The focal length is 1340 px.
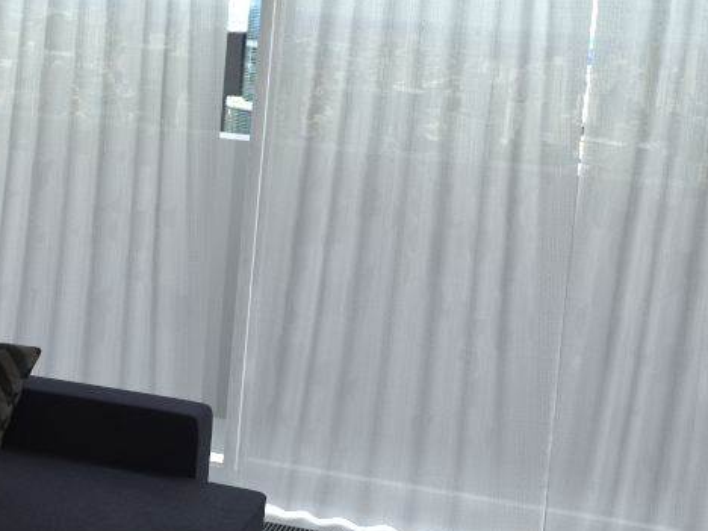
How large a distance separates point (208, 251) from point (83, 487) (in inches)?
45.4

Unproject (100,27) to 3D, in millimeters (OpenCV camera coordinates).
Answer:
(-961, -899, 4966)

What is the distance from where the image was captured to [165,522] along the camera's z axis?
13.0ft

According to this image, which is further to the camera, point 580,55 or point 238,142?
point 238,142

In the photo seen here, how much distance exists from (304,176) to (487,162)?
0.64m

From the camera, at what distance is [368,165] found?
4.73 metres

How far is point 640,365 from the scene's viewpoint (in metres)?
4.69

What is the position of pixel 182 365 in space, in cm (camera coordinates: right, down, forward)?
(-65, 38, 507)

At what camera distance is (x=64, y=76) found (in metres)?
4.99

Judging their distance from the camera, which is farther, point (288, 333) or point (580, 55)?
point (288, 333)

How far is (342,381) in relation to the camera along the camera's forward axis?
487 cm

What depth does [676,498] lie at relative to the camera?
15.6ft

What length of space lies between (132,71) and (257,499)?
170 cm

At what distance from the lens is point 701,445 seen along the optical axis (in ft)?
15.4

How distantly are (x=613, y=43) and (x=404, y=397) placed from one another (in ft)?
4.76

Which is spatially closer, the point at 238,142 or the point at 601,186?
the point at 601,186

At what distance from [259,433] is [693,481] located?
5.00 ft

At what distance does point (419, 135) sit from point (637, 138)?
0.74 meters

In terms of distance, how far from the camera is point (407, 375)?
16.0 ft

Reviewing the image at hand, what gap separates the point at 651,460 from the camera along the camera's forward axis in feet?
15.5

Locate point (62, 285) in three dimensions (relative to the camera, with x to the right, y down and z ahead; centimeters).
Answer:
(-112, 8, 509)
